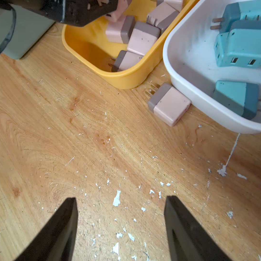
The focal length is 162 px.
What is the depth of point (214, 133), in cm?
21.8
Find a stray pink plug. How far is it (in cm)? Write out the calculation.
Location: (169, 103)
Opposite edges: (155, 114), (175, 88)
Size in the image = sqrt((175 - 155)^2 + (114 - 88)^2) = 33 px
True size: about 4.3 cm
Depth = focal length * true size / size in the image = 162 * 4.3 / 33 = 21.1 cm
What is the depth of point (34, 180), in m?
0.269
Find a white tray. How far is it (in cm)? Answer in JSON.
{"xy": [189, 55], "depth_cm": 25.8}
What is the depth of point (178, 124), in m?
0.235
